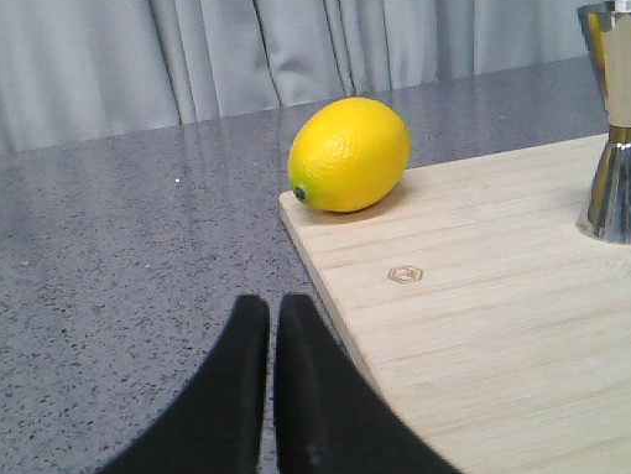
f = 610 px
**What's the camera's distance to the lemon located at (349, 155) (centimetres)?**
That's 34.8 cm.

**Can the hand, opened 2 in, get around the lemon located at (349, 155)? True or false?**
False.

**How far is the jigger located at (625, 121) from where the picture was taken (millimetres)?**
The camera is 296 mm from the jigger located at (625, 121).

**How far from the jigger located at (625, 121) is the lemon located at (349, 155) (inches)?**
Looks like 5.4 in.

